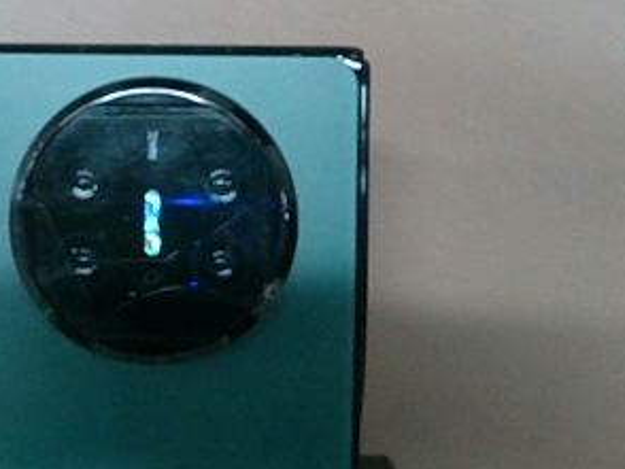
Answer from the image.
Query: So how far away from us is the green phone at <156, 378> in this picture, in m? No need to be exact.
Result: The z-distance from the camera to the green phone at <156, 378> is 0.13 m.
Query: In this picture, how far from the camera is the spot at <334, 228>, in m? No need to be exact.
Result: The estimated depth of the spot at <334, 228> from the camera is 0.13 m.
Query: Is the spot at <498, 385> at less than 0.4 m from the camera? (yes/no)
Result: yes
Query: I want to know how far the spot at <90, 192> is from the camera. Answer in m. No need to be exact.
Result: The distance between the lens and the spot at <90, 192> is 0.13 m.
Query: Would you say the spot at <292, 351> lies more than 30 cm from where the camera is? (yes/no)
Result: no
